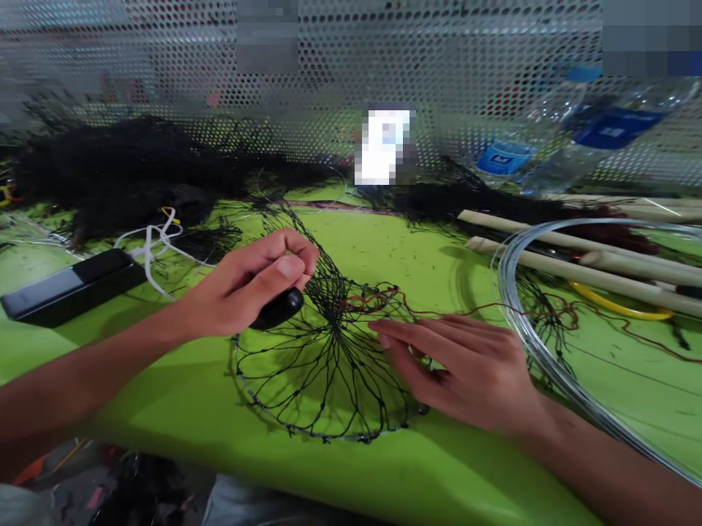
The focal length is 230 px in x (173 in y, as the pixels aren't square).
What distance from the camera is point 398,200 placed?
1.553 feet

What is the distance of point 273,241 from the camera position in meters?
0.145

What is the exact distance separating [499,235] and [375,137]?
30.7cm

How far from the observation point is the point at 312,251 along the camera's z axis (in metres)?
0.152

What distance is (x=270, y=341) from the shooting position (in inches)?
9.54

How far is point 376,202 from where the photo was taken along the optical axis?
1.537 feet

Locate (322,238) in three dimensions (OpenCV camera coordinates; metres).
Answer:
(-0.047, -0.053, 0.380)

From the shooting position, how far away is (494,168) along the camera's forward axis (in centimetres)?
47.1

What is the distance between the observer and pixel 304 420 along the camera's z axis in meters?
0.197

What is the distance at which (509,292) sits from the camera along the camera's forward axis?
0.320 metres

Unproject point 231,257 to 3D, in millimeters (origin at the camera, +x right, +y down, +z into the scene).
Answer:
(-76, -5, 136)

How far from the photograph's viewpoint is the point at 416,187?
0.488m

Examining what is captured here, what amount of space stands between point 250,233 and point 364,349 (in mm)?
291

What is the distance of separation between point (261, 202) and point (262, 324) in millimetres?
367

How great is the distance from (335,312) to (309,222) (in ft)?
0.789

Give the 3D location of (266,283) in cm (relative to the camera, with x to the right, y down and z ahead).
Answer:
(-4.8, 1.6, 12.5)

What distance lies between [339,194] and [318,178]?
3.10 inches
